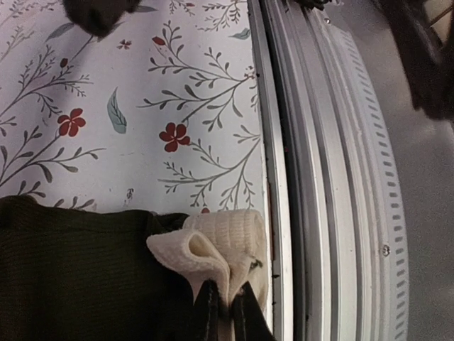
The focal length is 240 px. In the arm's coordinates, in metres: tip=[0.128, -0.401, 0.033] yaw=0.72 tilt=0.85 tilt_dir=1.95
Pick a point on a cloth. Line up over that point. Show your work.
Cloth: at (82, 278)
Where the gripper would land: (206, 281)
Offset right in the image ≈ -0.061 m
Offset up in the image ≈ 0.000 m
Image right, in the arm's axes = (cos(yaw), sin(yaw)) = (cos(0.72), sin(0.72)) = (0.752, 0.659)
Image up, in the arm's axes = (-sin(yaw), cos(yaw)) = (-0.659, 0.752)
Move = offset right · image right + offset up · image up = -0.061 · (0.752, 0.659) + 0.000 · (-0.659, 0.752) = (-0.046, -0.040) m
Target = tip + move = (0.128, -0.401) + (-0.046, -0.040) = (0.082, -0.441) m
Distance to move = √((-0.046)² + (-0.040)²) = 0.061 m
Lined up before moving (within 0.02 m)? 0.061 ≥ 0.02, so no
